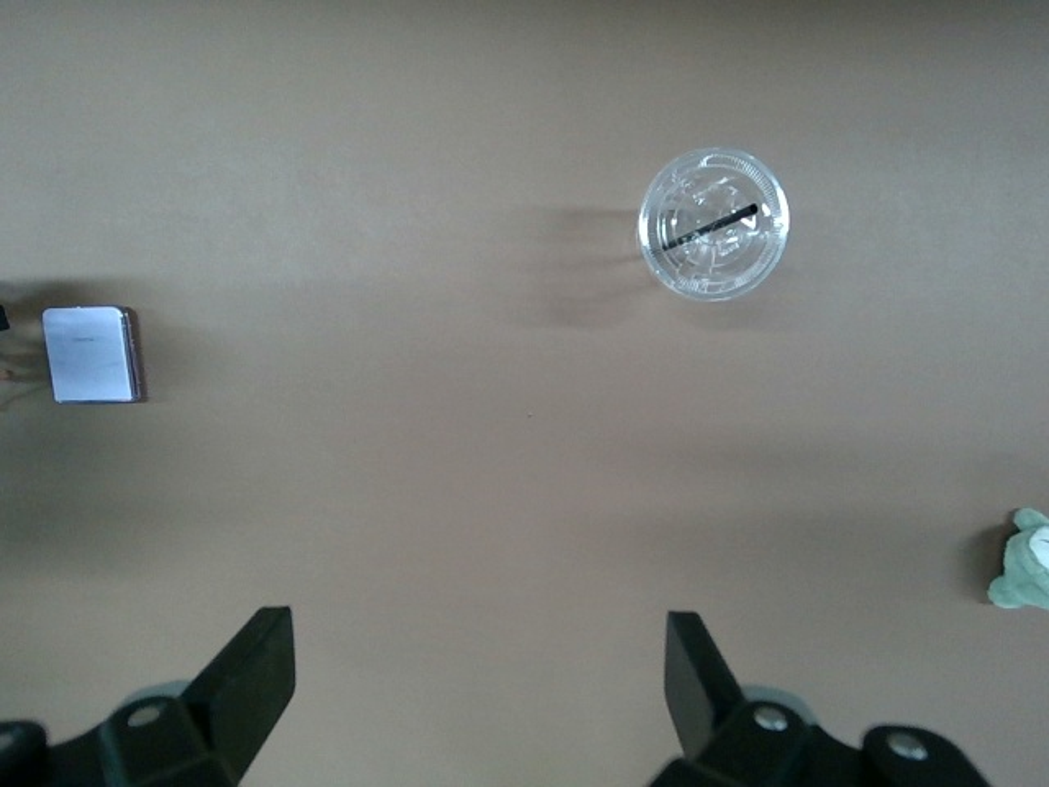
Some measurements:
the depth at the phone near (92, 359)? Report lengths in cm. 56.3
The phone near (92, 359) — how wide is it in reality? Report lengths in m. 0.076
